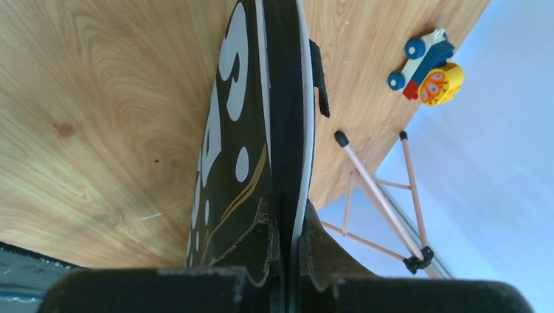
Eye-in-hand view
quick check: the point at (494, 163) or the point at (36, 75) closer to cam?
point at (36, 75)
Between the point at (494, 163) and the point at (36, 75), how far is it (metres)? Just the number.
0.757
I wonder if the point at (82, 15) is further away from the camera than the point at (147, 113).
No.
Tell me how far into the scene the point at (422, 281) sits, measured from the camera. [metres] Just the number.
0.032
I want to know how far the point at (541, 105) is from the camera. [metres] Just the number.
0.511
